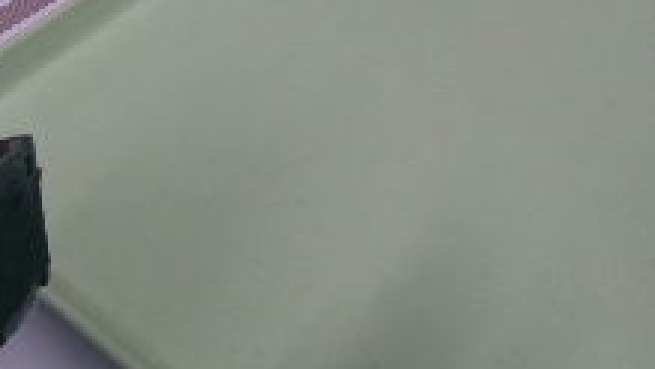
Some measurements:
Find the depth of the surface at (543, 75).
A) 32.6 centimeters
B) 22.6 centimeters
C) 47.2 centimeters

B)

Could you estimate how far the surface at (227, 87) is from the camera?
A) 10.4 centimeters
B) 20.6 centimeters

B)

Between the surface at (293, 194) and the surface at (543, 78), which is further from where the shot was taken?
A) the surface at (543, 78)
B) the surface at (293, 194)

A)

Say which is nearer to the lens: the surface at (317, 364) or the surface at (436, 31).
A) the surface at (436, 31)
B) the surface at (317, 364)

B)

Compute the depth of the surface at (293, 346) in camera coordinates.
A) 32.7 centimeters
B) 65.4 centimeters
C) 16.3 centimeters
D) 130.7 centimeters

C)

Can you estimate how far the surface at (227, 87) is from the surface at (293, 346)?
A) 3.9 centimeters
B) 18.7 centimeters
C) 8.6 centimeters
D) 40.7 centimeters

C)

